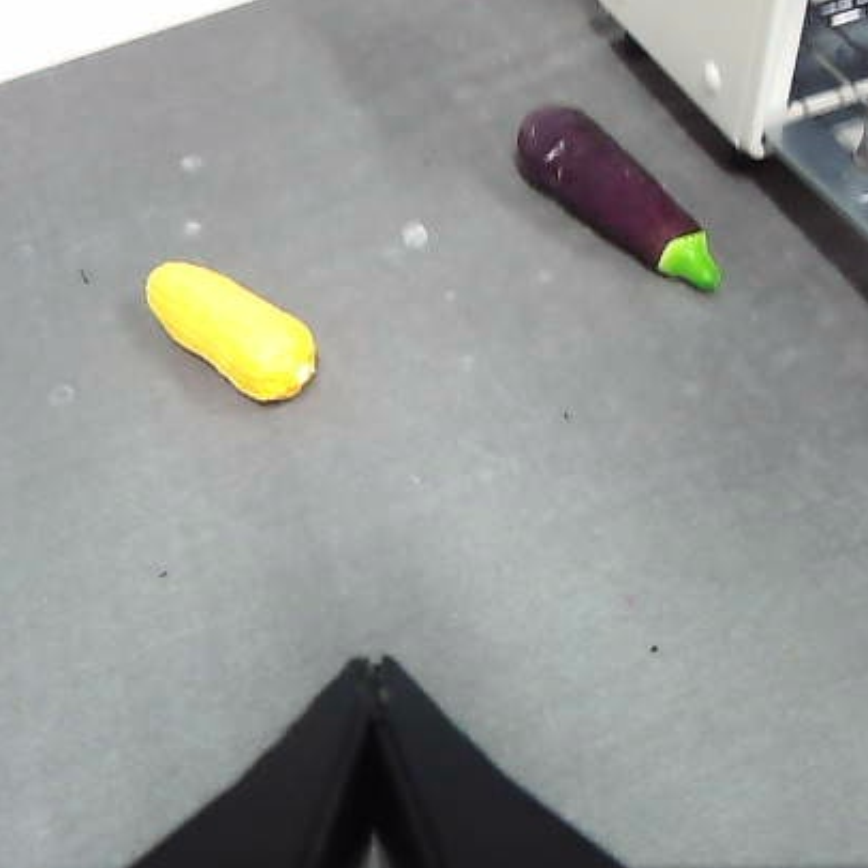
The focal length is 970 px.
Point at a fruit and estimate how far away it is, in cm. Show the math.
Position in the image: (231, 332)
Edges: (205, 360), (255, 294)
Size in pixels = √((255 - 205)² + (360 - 294)²) = 83 px
Real size ≈ 4.5 cm
Distance = focal length · real size / size in pixels = 970 · 4.5 / 83 = 52.6 cm
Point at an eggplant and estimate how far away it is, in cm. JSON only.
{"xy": [612, 193], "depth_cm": 54.4}
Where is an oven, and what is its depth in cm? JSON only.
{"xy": [719, 43], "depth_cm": 53.9}
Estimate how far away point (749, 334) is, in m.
0.505
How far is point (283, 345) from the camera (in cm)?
50.4
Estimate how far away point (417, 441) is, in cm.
49.7
